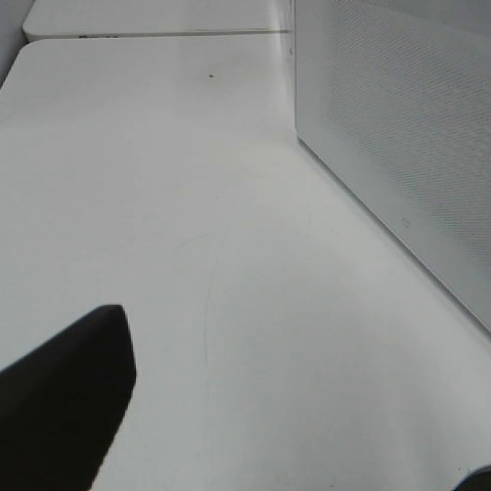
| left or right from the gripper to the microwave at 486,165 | right |
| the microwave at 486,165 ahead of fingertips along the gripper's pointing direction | 22 centimeters |
